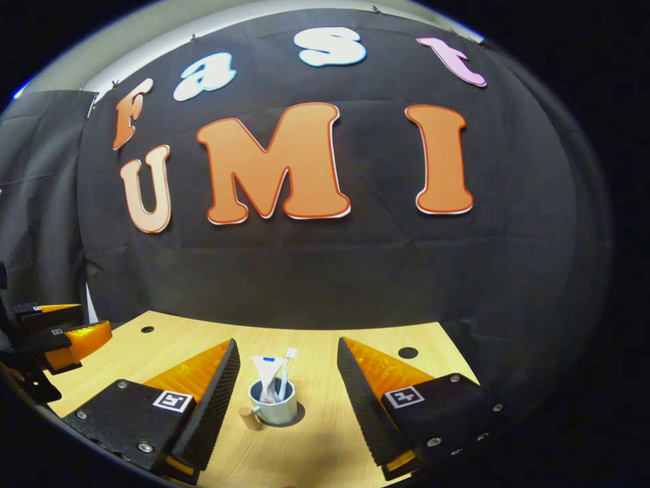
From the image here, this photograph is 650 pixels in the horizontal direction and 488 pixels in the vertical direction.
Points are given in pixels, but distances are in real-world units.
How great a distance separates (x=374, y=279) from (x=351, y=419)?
0.375 metres

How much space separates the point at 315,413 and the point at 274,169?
1.942 feet

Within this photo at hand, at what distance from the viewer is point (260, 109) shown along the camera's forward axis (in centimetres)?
43.7

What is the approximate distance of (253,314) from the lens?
25.21 inches

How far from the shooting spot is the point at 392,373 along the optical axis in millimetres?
94

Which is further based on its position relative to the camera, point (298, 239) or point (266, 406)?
point (298, 239)

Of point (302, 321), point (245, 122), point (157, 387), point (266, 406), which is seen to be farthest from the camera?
point (302, 321)

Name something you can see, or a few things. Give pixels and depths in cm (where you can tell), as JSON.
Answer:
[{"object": "small cork-like knob", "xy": [249, 416], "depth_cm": 24.5}, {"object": "toothbrush", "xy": [283, 383]}, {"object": "coaster", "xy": [299, 413], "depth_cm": 32.4}]

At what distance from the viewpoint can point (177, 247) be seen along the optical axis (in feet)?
1.897

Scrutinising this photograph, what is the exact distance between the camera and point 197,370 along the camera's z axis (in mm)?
86

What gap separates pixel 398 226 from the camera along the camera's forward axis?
507 mm

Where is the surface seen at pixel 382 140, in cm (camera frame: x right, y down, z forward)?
(13.6, -25.3, 44.1)

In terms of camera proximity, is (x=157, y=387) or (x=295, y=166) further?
(x=295, y=166)

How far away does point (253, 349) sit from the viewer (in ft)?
1.787

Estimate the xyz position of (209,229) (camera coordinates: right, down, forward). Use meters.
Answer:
(-0.303, -0.049, 0.551)

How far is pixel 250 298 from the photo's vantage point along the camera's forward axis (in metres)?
0.618

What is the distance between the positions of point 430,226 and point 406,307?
0.850 feet

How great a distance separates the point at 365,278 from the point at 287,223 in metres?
0.246
